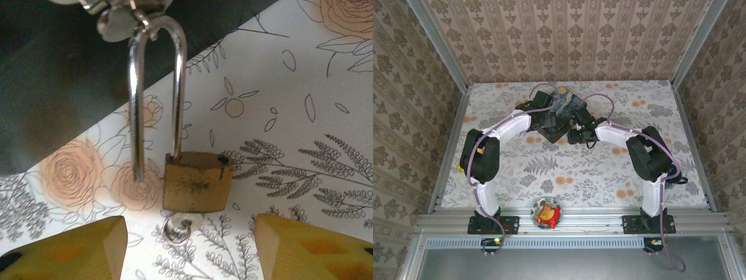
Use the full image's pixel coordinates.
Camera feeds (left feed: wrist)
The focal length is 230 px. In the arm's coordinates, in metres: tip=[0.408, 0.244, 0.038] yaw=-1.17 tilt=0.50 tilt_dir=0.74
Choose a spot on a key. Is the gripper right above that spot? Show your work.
Key: pixel (176, 224)
Where the gripper would land: (194, 219)
Gap right in the image: about -0.012 m
Gap up in the image: about -0.007 m
Image right, in the arm's axes = (cos(yaw), sin(yaw)) = (cos(-1.17), sin(-1.17)) = (0.390, -0.921)
Image up, in the arm's axes = (-sin(yaw), cos(yaw)) = (0.921, 0.390)
Move = gap right * image right + gap up * image up = -0.012 * (0.390, -0.921) + (-0.007) * (0.921, 0.390) = (-0.011, 0.008) m
New position = tip + move = (0.408, 0.244) + (-0.011, 0.008) = (0.397, 0.252) m
Distance to move = sqrt((-0.011)^2 + 0.008^2) = 0.014 m
Lined up (within 0.02 m)? 0.014 < 0.02, so yes
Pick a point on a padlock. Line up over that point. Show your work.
Padlock: pixel (195, 183)
Where the gripper would land: (194, 219)
Gap right in the image: about 0.002 m
Gap up in the image: about 0.018 m
Image right, in the arm's axes = (cos(yaw), sin(yaw)) = (cos(-1.17), sin(-1.17)) = (0.390, -0.921)
Image up, in the arm's axes = (-sin(yaw), cos(yaw)) = (0.921, 0.390)
Move = gap right * image right + gap up * image up = 0.002 * (0.390, -0.921) + 0.018 * (0.921, 0.390) = (0.017, 0.005) m
New position = tip + move = (0.408, 0.244) + (0.017, 0.005) = (0.425, 0.249) m
Distance to move = sqrt(0.017^2 + 0.005^2) = 0.018 m
Lined up to begin with (within 0.02 m)? 0.018 < 0.02, so yes
